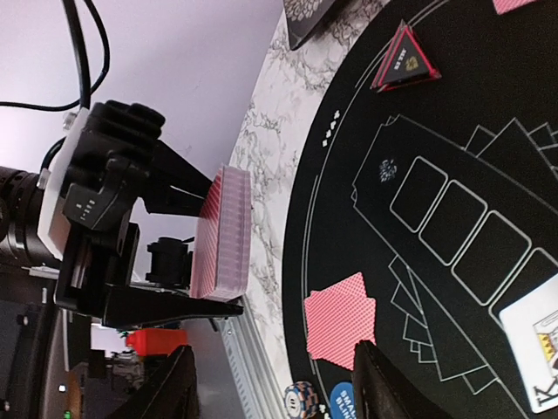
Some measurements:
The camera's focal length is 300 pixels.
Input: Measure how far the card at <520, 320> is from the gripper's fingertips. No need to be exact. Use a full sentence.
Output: The Euclidean distance from the gripper fingertips to the card at <520, 320> is 0.13 m.
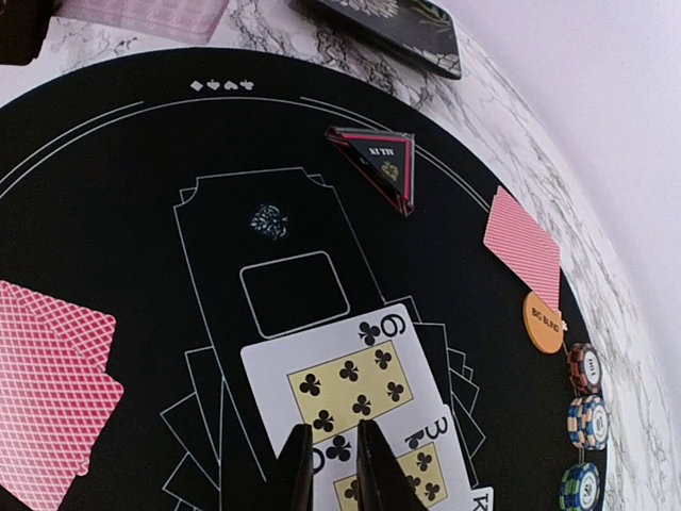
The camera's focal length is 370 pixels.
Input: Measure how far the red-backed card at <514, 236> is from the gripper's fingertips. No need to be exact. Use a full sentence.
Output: The Euclidean distance from the gripper fingertips to the red-backed card at <514, 236> is 0.23 m.
